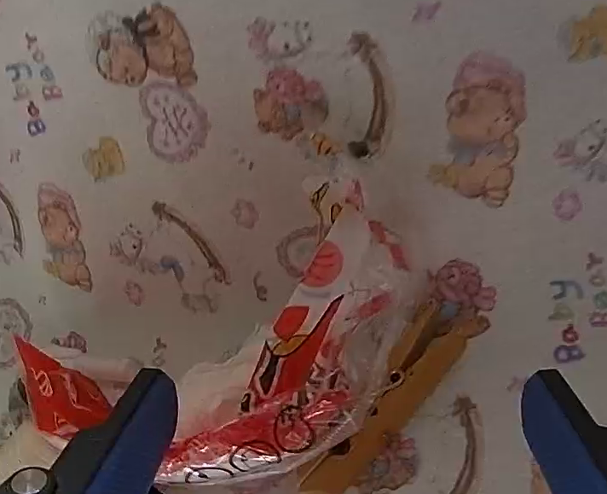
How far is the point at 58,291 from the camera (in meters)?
0.22

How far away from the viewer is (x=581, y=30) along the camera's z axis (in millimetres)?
121

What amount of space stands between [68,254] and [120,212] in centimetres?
3.8

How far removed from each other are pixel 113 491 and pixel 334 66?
0.12 meters

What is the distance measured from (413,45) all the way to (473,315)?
0.09 meters

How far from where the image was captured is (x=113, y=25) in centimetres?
15.0

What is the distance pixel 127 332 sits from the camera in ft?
0.70

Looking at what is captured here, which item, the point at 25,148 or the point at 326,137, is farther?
the point at 25,148

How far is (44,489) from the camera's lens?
0.07 metres

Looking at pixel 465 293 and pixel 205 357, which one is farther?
pixel 205 357

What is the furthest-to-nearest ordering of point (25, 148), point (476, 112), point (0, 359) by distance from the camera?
point (0, 359), point (25, 148), point (476, 112)

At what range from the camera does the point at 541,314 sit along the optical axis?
164 mm

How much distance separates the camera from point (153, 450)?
0.326 ft

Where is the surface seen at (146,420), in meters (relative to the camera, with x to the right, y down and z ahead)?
(-0.032, 0.035, 0.099)

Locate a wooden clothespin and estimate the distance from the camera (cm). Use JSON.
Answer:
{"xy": [401, 403], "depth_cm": 15.3}

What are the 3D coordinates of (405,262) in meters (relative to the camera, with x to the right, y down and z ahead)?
(0.035, 0.005, 0.178)

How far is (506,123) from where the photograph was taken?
0.14 m
